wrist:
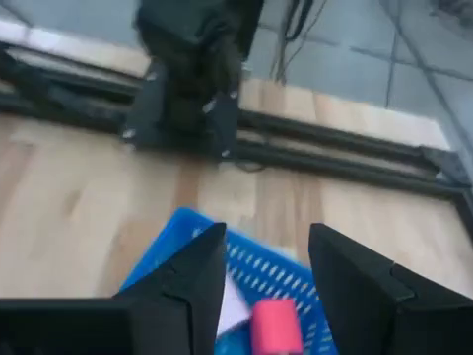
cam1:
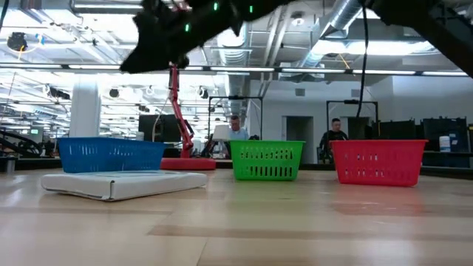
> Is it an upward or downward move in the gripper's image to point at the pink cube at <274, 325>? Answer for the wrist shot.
Down
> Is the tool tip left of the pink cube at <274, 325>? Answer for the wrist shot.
Yes
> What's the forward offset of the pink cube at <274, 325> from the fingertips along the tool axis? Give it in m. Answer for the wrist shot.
Roughly 0.083 m
